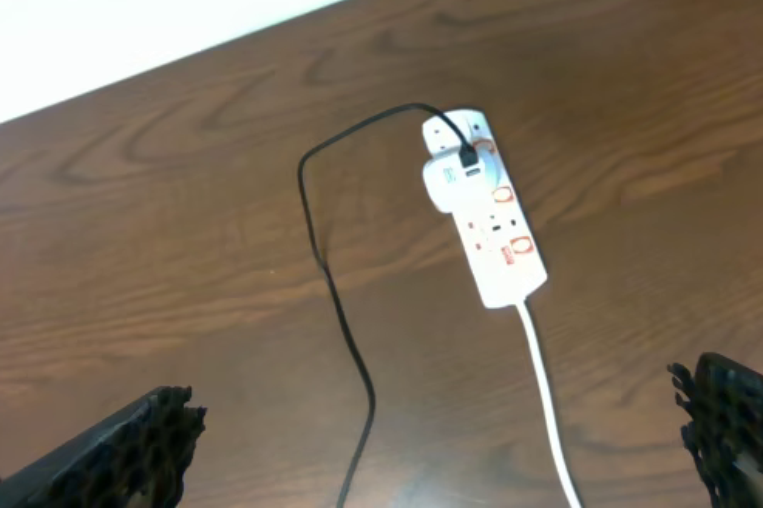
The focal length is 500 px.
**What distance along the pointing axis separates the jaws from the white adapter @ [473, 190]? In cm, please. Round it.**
around 37 cm

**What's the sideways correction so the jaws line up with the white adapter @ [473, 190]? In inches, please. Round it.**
right by 2 in

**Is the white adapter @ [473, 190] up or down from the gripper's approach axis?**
down

